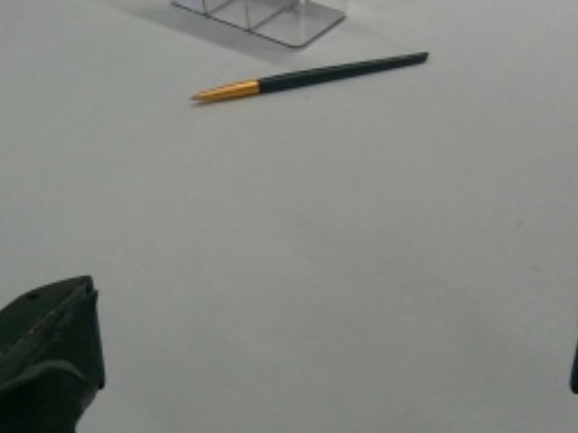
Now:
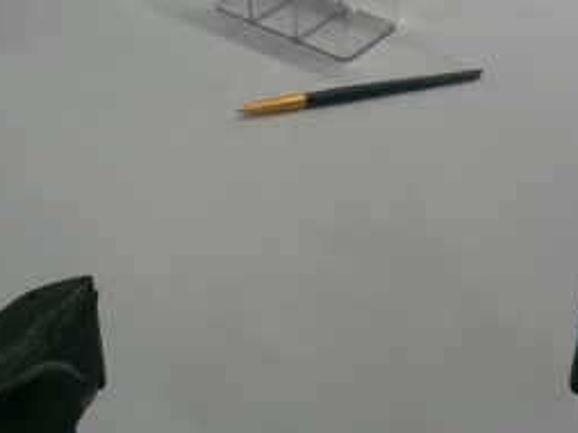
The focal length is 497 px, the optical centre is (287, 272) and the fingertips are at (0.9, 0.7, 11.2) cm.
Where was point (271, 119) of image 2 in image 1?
[226, 105]
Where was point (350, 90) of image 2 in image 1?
[301, 74]
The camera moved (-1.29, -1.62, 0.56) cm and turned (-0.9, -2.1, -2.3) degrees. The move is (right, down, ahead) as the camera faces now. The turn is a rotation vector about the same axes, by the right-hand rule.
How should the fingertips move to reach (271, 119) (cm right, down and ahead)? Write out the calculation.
In image 1: (226, 105)
Lens distortion: small
Without the rotation = (226, 105) rotated by (0.9, 2.1, 2.3) degrees = (251, 95)
Disparity in y = 95 − 119 = -24 px
Pixels from centre = 95 − 272 = -177 px
Depth = (focal length × move down − pixels from centre × move ahead) ÷ disparity = (497 × (-1.62) − (-177) × 0.56) ÷ (-24) = (-805.14 − (-99.12)) ÷ (-24) = -706.02 ÷ (-24) = 29.4 cm
Right of the camera = (x − centre x) × depth ÷ focal length = (271 − 287) × 29.4 ÷ 497 = -0.9 cm
Down from the camera = (y − centre y) × depth ÷ focal length = (119 − 272) × 29.4 ÷ 497 = -9.1 cm
From the fingertips = (right, down, depth) − fingertips = (-0.9, -9.1, 29.4) − (0.9, 0.7, 11.2) = (-1.8, -9.8, 18.2) cm
If I closed now, would that point be between the fingertips? no
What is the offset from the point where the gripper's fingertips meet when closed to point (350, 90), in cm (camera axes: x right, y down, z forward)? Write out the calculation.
In image 1: (301, 74)
Lens distortion: small
Without the rotation = (301, 74) rotated by (0.9, 2.1, 2.3) degrees = (328, 66)
Disparity in y = 66 − 90 = -24 px
Pixels from centre = 66 − 272 = -206 px
Depth = (focal length × move down − pixels from centre × move ahead) ÷ disparity = (497 × (-1.62) − (-206) × 0.56) ÷ (-24) = (-805.14 − (-115.36)) ÷ (-24) = -689.78 ÷ (-24) = 28.7 cm
Right of the camera = (x − centre x) × depth ÷ focal length = (350 − 287) × 28.7 ÷ 497 = 3.6 cm
Down from the camera = (y − centre y) × depth ÷ focal length = (90 − 272) × 28.7 ÷ 497 = -10.5 cm
From the fingertips = (right, down, depth) − fingertips = (3.6, -10.5, 28.7) − (0.9, 0.7, 11.2) = (2.7, -11.2, 17.5) cm
If I closed now, would that point be between the fingertips? no
